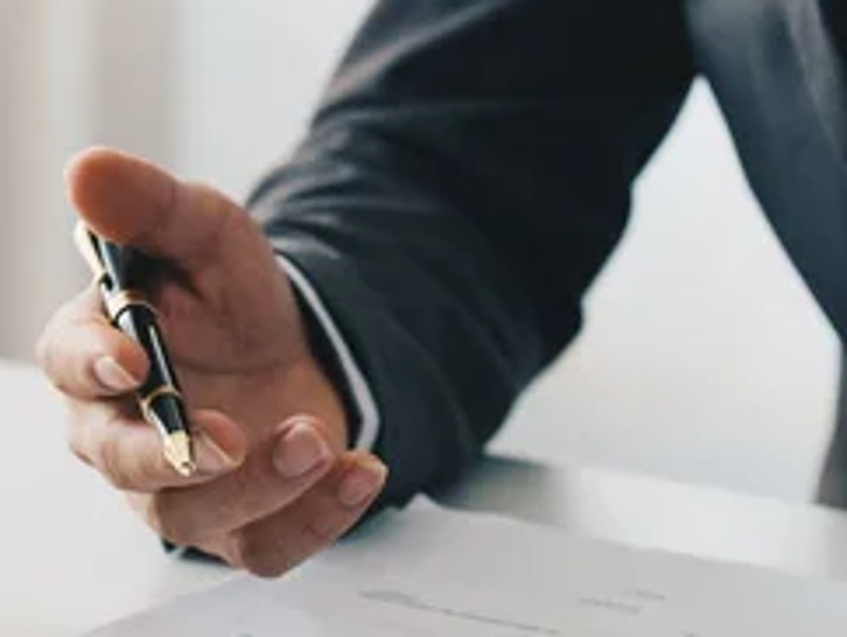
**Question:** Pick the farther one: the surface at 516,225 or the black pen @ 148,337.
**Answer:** surface at 516,225

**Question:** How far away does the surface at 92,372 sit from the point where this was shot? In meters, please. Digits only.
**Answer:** 1.43

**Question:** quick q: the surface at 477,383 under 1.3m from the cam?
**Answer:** Nope.

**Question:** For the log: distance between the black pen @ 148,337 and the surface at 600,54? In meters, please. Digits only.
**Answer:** 0.42

